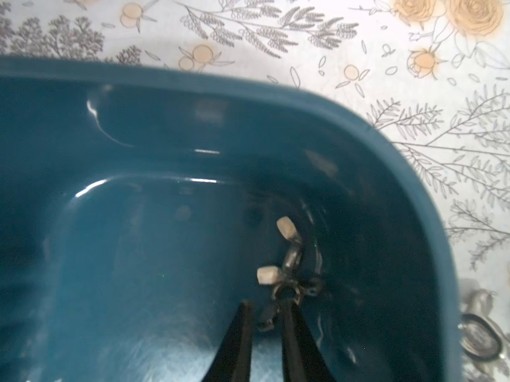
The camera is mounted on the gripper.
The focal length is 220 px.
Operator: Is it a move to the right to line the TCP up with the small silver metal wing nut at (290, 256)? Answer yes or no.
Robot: yes
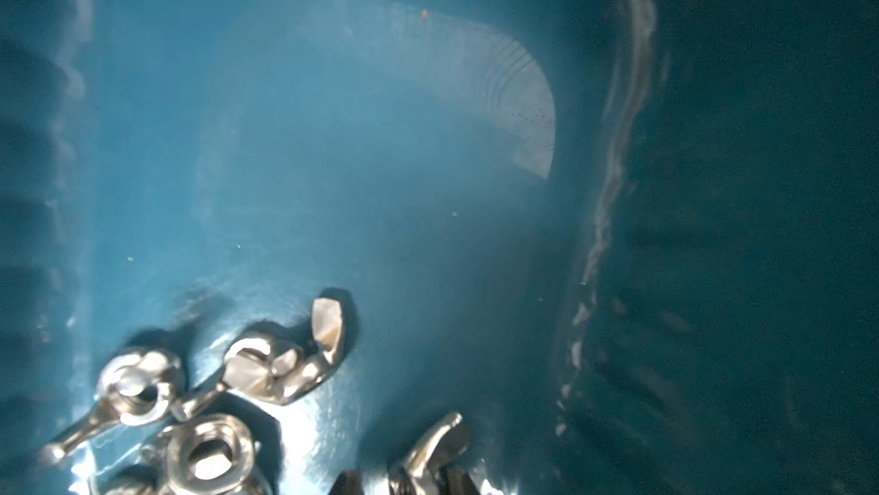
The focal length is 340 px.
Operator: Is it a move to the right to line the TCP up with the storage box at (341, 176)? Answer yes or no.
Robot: no
